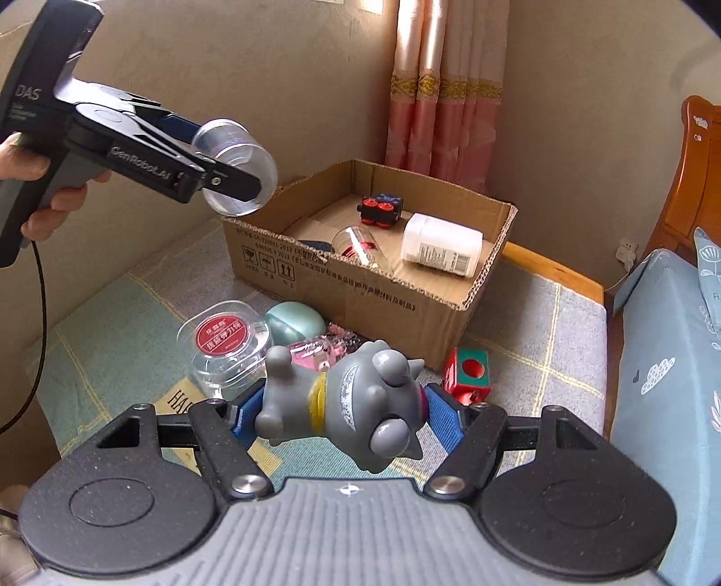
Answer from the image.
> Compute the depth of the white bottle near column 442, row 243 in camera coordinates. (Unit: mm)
336 mm
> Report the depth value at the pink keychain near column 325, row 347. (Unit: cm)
26.9 cm
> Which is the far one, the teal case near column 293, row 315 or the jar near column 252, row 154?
the teal case
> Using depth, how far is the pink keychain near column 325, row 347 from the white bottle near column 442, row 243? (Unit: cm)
16.6 cm
